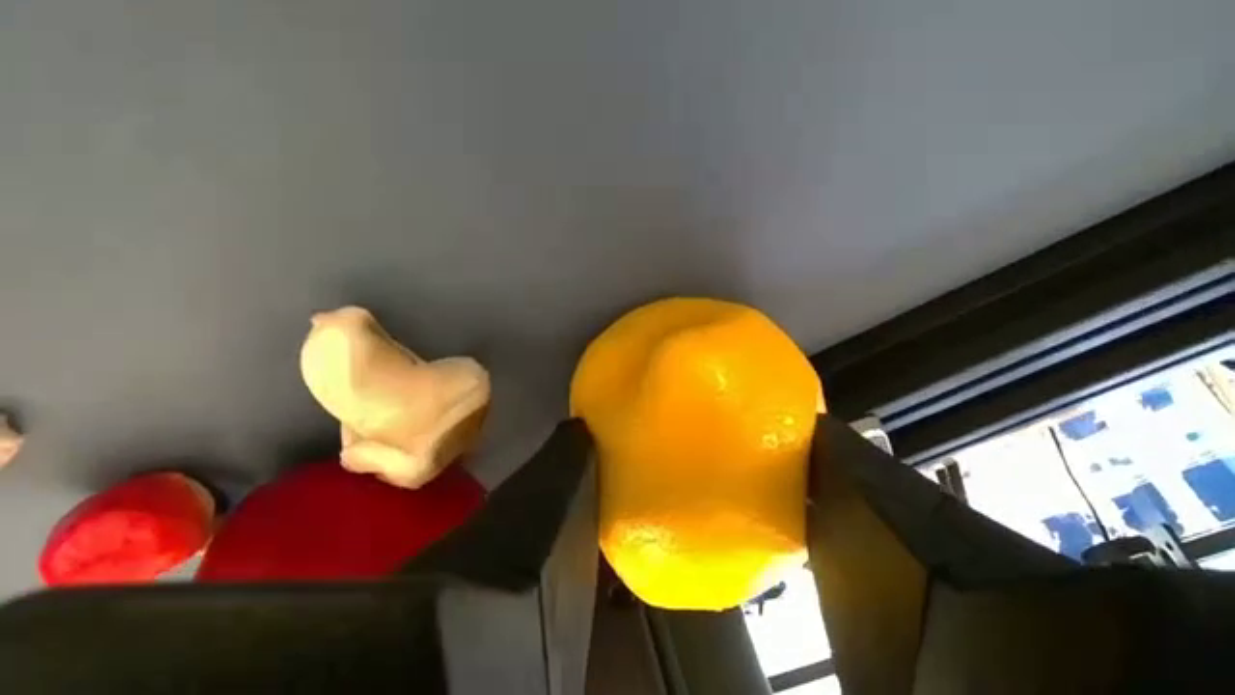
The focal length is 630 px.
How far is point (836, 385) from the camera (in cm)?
15.2
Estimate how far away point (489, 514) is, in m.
0.07
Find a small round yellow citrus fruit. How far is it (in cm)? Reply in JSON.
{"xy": [697, 454], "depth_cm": 9.2}
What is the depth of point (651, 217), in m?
0.10
